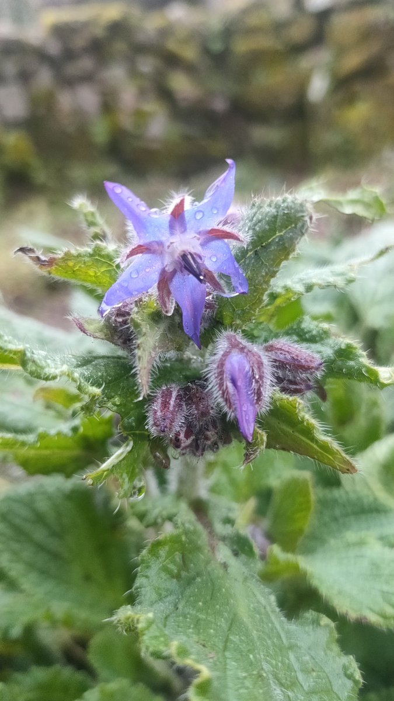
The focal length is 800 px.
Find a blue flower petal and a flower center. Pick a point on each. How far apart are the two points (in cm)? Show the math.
Blue flower petal: at (241, 392), depth: about 10.8 cm
Flower center: at (184, 254), depth: about 10.7 cm
Offset across the image: about 2.0 cm
Depth offset = 10.8 - 10.7 = 0.1 cm
Straight-line distance = sqrt(offset across the image^2 + depth offset^2) = sqrt(2.0^2 + 0.1^2) = 2.0 cm
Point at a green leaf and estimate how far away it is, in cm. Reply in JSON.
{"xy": [264, 252], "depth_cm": 11.4}
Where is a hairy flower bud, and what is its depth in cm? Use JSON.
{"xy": [240, 381], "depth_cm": 10.9}
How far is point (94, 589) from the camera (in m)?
0.152
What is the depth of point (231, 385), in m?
0.110
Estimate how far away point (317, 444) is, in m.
0.111
